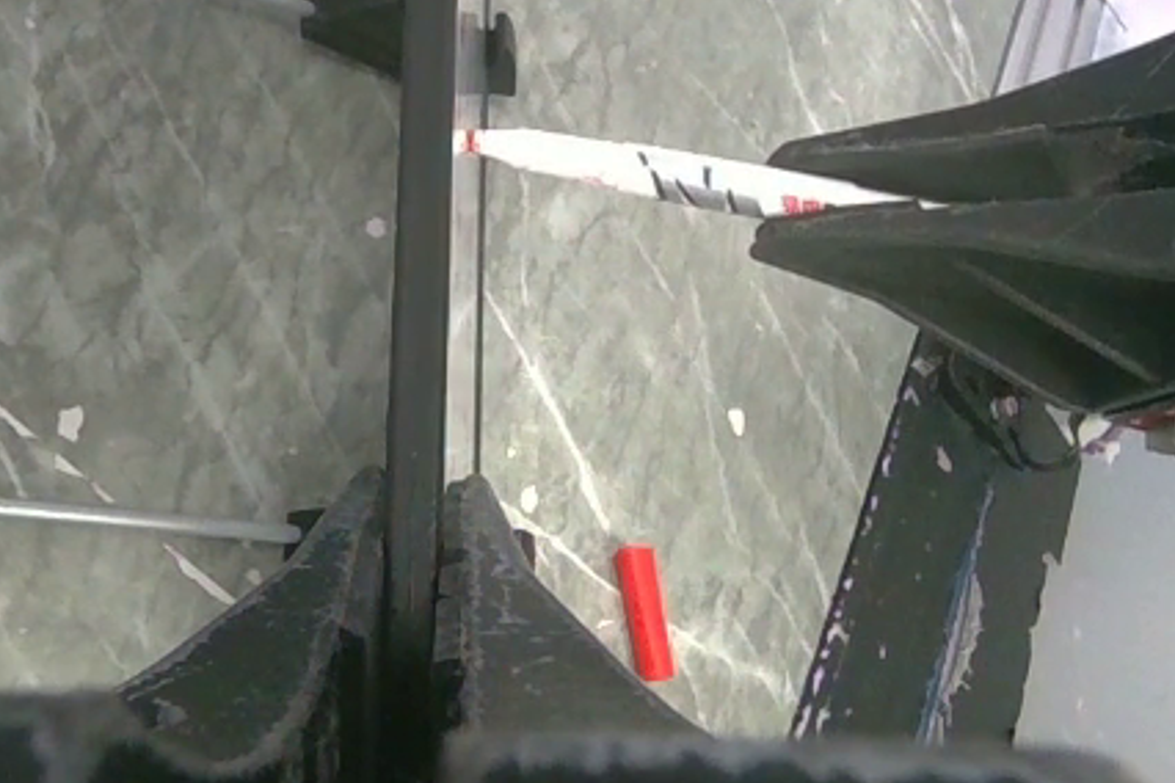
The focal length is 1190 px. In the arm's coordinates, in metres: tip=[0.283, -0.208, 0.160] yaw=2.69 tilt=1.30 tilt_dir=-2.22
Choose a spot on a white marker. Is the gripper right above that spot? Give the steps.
White marker: pixel (655, 172)
Where the gripper would land: (44, 618)
Gap right in the picture ≈ 0.064 m
Gap up in the picture ≈ 0.075 m
Picture right, in the arm's axes = (cos(yaw), sin(yaw)) = (cos(2.69), sin(2.69)) = (-0.900, 0.436)
Picture up, in the arm's axes = (-sin(yaw), cos(yaw)) = (-0.436, -0.900)
Move = gap right * picture right + gap up * picture up = 0.064 * (-0.900, 0.436) + 0.075 * (-0.436, -0.900) = (-0.090, -0.040) m
Goal = tip + move = (0.283, -0.208) + (-0.090, -0.040) = (0.193, -0.248) m
Length of the move = sqrt((-0.090)^2 + (-0.040)^2) = 0.098 m
Lined up (within 0.02 m)? 0.098 >= 0.02, so no
